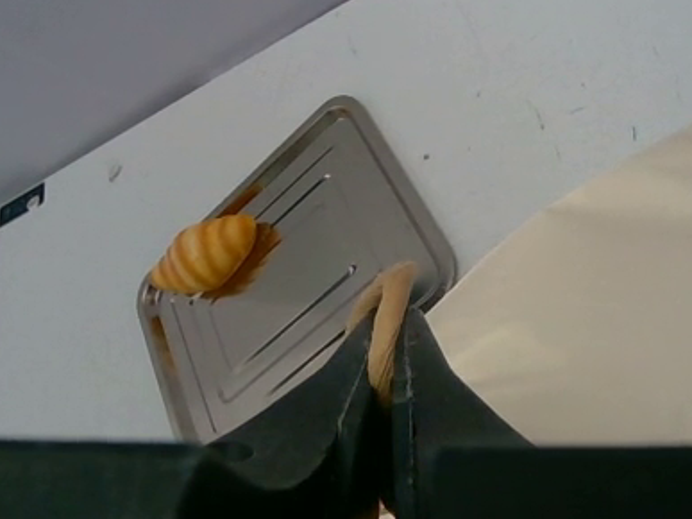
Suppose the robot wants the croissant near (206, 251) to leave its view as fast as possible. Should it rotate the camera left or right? right
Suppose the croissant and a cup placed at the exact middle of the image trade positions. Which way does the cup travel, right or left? left
